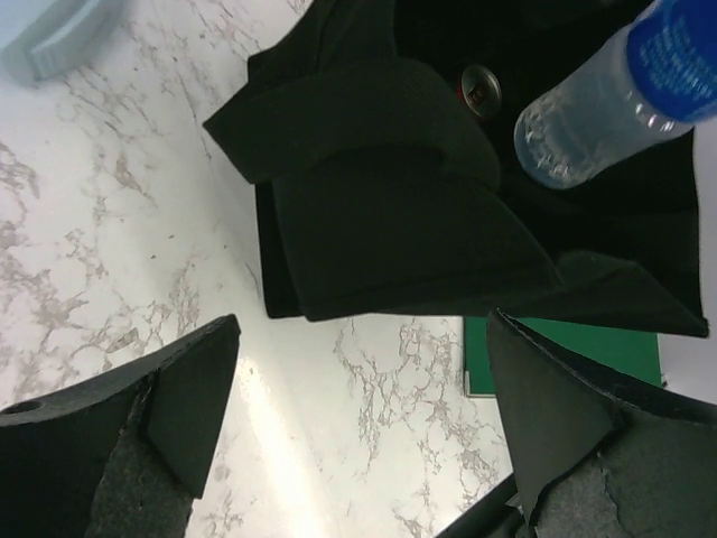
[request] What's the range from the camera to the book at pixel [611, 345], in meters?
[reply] roughly 0.559 meters
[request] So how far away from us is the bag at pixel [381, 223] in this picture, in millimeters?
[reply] roughly 252 millimeters
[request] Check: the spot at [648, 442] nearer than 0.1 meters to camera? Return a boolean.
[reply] true
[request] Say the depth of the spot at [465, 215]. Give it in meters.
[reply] roughly 0.205 meters
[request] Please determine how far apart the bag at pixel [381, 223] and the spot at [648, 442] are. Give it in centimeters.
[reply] roughly 19.8 centimeters
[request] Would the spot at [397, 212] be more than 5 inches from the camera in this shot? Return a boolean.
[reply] true
